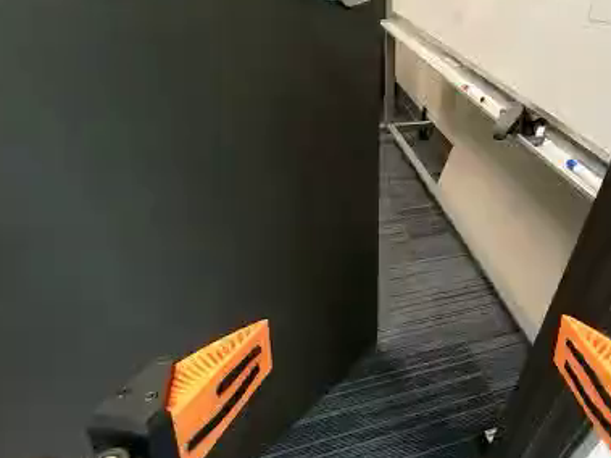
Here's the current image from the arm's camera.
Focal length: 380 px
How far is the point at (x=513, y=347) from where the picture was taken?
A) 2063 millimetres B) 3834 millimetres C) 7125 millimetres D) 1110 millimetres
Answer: D
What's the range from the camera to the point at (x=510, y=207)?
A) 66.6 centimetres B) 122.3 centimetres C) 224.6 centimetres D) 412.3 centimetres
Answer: B
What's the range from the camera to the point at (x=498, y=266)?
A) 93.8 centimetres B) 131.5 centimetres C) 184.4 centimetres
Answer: B
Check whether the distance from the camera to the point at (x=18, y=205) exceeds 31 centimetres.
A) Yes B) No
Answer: A
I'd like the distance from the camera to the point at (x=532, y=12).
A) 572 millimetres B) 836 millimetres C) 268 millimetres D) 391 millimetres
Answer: B
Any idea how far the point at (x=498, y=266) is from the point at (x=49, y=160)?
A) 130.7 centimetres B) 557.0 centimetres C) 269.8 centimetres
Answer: A
